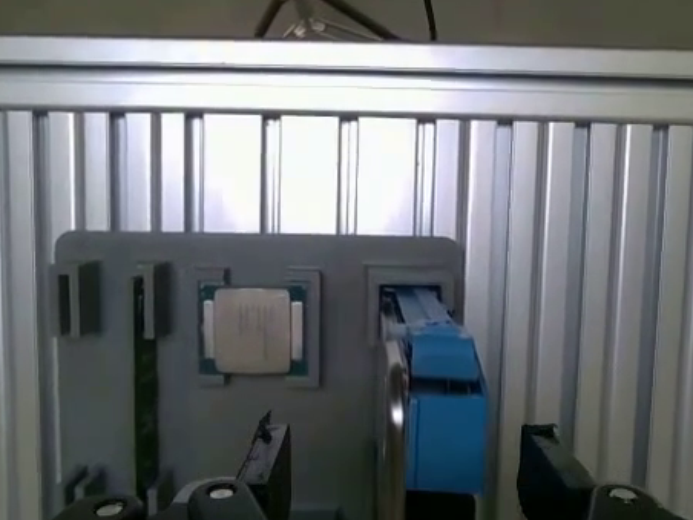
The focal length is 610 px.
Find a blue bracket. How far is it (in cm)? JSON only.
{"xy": [446, 388], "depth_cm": 16.4}
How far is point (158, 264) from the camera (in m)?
0.29
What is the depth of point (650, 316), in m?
0.32
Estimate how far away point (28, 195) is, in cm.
31.1
